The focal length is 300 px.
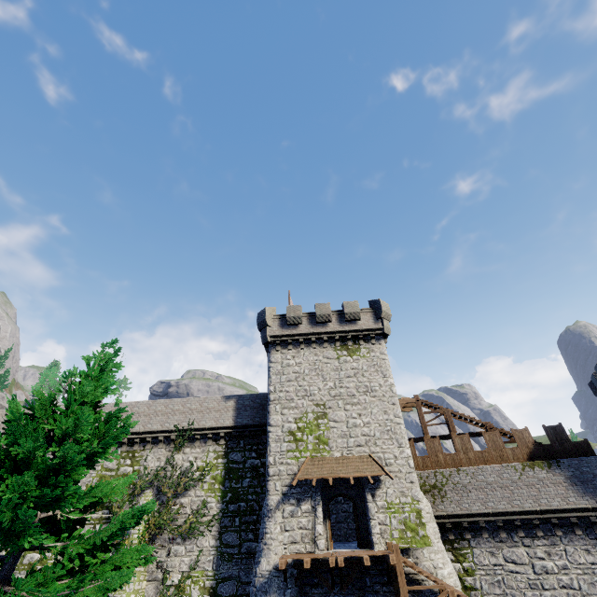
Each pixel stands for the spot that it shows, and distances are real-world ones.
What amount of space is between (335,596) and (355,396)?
11.1 m

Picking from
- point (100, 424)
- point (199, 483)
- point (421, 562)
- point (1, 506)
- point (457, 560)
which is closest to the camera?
point (1, 506)

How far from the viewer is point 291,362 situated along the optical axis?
80.5 ft

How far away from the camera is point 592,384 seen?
1071 inches

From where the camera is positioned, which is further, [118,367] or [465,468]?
[465,468]

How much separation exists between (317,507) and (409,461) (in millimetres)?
6673

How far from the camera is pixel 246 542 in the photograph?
2023 cm

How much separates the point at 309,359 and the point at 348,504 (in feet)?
42.0

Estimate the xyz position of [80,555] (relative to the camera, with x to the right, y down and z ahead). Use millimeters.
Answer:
(-4045, 4772, 5543)

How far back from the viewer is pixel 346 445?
20641mm

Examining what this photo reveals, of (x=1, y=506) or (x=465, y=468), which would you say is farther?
(x=465, y=468)

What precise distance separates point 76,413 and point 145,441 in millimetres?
21877

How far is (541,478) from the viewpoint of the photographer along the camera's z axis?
1908 centimetres

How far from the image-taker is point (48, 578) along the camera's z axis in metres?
4.91

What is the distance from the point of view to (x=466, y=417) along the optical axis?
923 inches

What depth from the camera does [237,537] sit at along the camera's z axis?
66.9 feet

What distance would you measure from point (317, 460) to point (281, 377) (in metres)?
6.50

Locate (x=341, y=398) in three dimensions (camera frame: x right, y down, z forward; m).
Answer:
(3.28, 7.57, 22.55)

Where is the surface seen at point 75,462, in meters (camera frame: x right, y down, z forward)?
(-4.11, 3.01, 5.49)

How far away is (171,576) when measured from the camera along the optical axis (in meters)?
19.2

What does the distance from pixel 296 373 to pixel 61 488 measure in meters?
19.4

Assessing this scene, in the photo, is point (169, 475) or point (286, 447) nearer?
point (286, 447)

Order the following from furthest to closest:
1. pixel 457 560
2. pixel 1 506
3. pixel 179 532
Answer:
pixel 179 532, pixel 457 560, pixel 1 506
